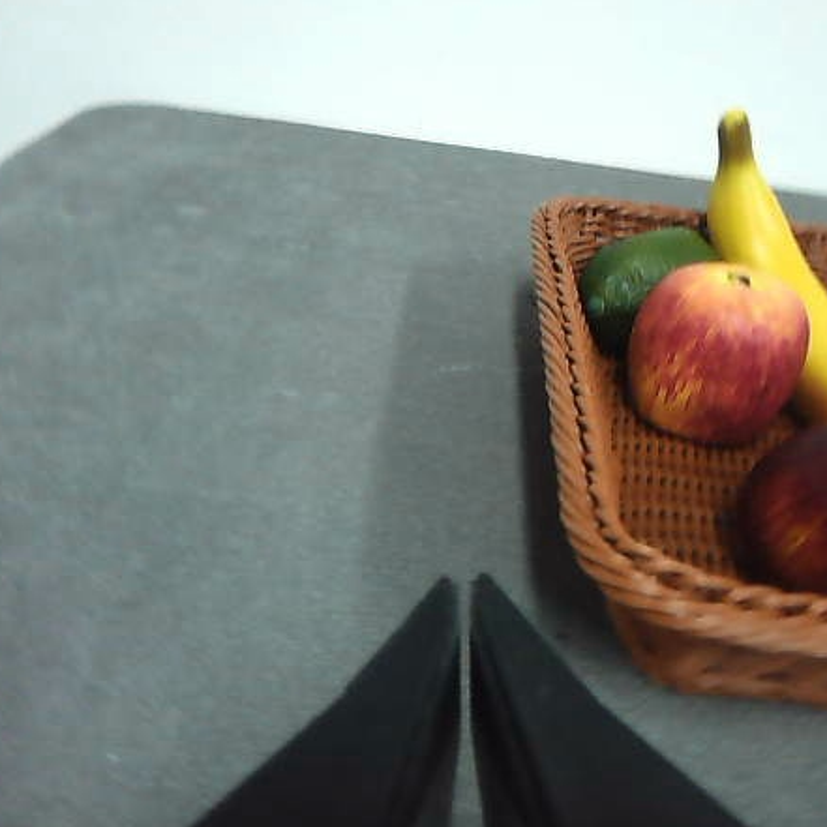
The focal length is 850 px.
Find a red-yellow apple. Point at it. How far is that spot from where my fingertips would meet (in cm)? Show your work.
Where the fingertips would meet: at (472, 601), depth: about 12.3 cm
Red-yellow apple: at (721, 334), depth: about 32.2 cm
Forward = object depth - fingertip depth = 32.2 - 12.3 = 19.9 cm
Right of the fingertips: about 9.5 cm
Down from the fingertips: about -5.3 cm
Straight-line distance = sqrt(forward^2 + right^2 + down^2) = sqrt(19.9^2 + 9.5^2 + (-5.3)^2) = 22.7 cm
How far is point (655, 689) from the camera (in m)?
0.261
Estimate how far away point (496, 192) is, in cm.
62.2
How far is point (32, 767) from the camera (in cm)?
21.2
